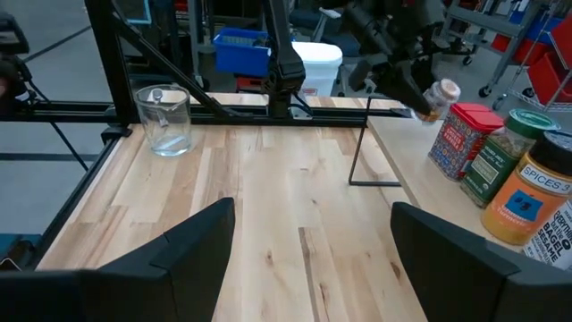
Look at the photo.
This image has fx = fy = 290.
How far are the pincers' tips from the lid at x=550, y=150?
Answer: 25.4 centimeters
